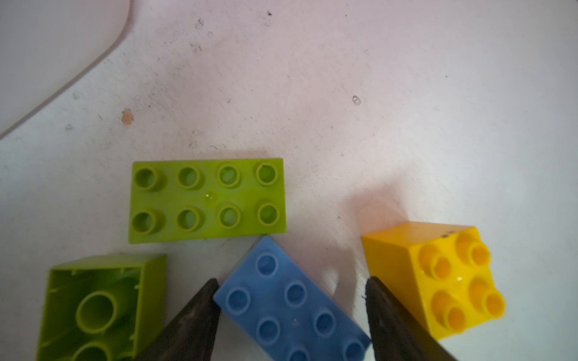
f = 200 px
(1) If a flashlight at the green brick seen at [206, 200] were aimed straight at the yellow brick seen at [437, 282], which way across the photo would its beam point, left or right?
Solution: right
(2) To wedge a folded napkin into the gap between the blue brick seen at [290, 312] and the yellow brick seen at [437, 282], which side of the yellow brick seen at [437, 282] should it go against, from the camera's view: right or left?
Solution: left
